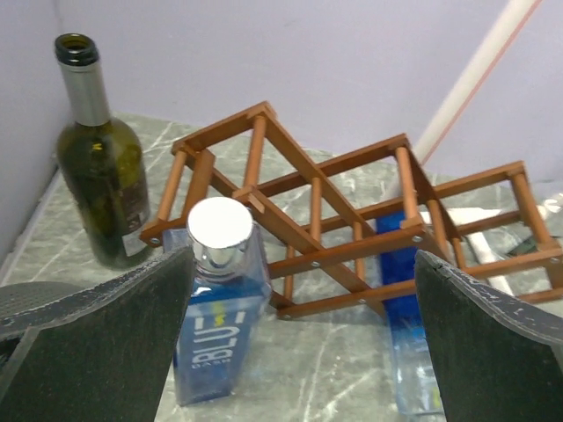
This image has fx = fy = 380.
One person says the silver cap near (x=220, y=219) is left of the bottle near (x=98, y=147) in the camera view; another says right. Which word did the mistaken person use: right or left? Left
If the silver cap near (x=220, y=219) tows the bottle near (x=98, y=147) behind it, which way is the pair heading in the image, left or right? Right
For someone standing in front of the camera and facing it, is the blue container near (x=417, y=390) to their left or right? Left
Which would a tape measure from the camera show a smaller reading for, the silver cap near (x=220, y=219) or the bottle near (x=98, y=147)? The silver cap
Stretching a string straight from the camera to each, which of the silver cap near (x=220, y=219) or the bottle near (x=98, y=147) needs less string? The silver cap
